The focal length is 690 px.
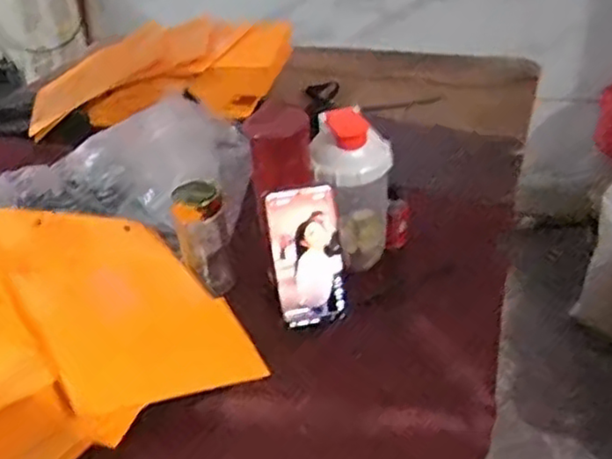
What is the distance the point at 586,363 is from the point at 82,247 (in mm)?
1372

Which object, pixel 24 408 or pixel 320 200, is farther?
pixel 320 200

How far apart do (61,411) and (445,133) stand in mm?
944

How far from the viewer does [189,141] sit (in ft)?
3.275

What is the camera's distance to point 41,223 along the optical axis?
0.749 meters

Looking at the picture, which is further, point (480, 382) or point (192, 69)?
point (192, 69)

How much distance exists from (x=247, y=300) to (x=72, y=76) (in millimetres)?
803

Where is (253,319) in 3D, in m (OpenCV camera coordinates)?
(-0.060, 0.104, 0.797)

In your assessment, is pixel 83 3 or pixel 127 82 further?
pixel 83 3

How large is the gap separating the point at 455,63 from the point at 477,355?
0.797 metres

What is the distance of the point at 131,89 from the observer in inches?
49.07

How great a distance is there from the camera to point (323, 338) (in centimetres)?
77.7

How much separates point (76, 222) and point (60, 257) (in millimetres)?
69

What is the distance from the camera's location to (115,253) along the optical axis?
0.760m

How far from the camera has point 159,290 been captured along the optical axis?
0.723 metres

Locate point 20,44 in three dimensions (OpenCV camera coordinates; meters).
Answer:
(-0.882, -0.571, 2.168)

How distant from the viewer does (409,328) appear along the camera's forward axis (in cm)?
75.8

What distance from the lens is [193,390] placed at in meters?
0.672

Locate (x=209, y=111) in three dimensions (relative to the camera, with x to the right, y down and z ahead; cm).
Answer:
(-16.3, -20.0, 118.4)

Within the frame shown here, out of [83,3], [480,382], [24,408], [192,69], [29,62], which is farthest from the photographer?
[83,3]

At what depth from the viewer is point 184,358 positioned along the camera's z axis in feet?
2.244

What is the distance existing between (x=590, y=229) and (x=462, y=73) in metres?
1.050

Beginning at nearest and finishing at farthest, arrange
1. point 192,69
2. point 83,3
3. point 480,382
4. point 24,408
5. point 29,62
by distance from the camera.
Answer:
1. point 24,408
2. point 480,382
3. point 192,69
4. point 29,62
5. point 83,3
